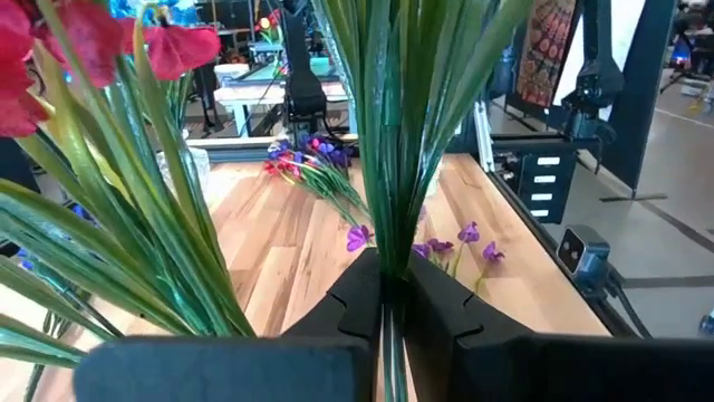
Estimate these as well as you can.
The distance between the lens and the surface at (632, 60) is 214 cm.
Looking at the surface at (655, 312) and the surface at (345, 17), the camera sits closer to the surface at (345, 17).
The Euclidean distance from the surface at (221, 327) to the surface at (345, 17) measures 10 cm.
From the lens, the surface at (405, 151) is about 9 cm away.
The depth of the surface at (517, 184) is 80 cm.
